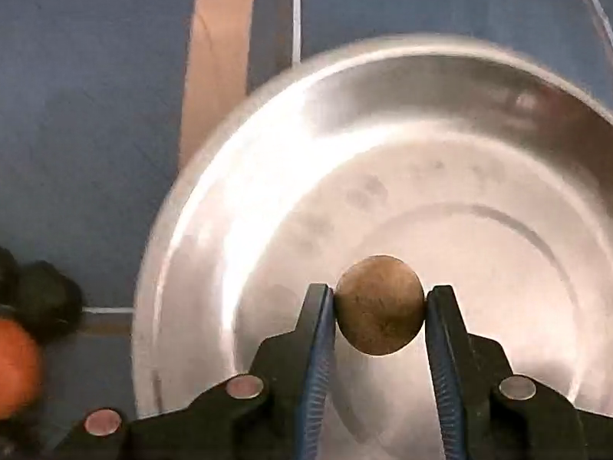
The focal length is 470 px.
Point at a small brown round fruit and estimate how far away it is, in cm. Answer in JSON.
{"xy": [380, 316], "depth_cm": 11.7}
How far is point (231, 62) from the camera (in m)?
0.187
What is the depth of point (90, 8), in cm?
18.2
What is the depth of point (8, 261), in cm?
12.5
